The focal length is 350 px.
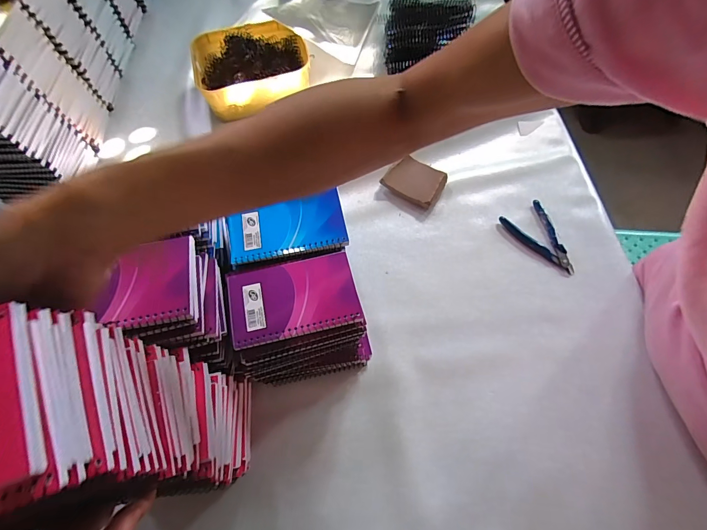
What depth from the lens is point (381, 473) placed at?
398 mm

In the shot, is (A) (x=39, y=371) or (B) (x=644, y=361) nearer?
(A) (x=39, y=371)

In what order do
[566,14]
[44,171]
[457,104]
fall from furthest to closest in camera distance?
[44,171] → [457,104] → [566,14]

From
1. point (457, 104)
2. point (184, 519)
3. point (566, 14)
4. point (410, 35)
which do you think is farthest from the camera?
point (410, 35)

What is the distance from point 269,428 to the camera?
416mm

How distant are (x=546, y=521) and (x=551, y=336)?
207 millimetres

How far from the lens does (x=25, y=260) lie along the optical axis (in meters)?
0.18

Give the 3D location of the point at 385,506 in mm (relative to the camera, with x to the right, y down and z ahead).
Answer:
(35, 265, 384)

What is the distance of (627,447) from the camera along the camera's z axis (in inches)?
15.61

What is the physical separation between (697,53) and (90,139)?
77.0cm

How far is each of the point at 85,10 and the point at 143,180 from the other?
2.238 ft

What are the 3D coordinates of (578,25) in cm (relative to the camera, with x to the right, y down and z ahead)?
(10.5, -11.2, 16.8)

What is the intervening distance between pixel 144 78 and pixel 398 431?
2.749 feet

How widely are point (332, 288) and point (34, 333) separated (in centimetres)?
24.3

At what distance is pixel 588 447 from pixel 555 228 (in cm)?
29.6

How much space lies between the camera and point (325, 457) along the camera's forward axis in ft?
1.33

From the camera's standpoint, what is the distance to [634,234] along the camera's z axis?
0.81 m

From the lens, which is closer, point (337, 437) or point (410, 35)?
point (337, 437)

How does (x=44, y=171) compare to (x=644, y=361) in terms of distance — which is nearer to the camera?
(x=644, y=361)

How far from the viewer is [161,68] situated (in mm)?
779

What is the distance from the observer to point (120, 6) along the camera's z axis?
2.389ft

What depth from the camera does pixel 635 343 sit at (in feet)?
1.45

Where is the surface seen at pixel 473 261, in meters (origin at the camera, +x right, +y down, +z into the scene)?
(0.175, -0.005, 0.517)
